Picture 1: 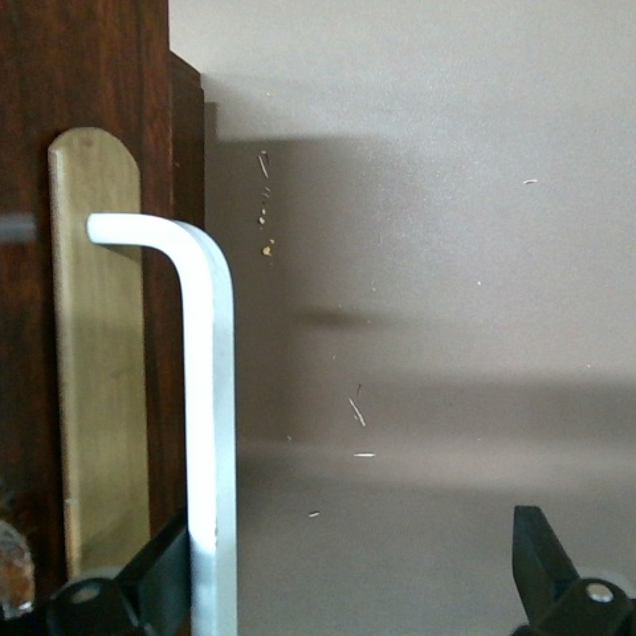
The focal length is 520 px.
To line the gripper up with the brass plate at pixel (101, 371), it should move 70 millimeters to the left and 51 millimeters up.
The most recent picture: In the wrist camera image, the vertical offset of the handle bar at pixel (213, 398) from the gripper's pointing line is 48 millimeters up.
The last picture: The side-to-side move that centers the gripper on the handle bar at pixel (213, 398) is 33 millimeters to the left.
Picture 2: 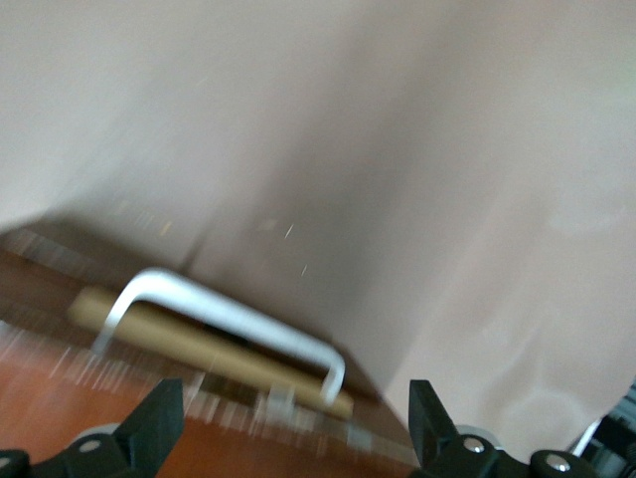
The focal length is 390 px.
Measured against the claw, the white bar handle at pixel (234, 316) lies left.
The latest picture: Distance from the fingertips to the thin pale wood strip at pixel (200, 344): 102 millimeters.
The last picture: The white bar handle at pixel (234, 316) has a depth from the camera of 272 millimeters.
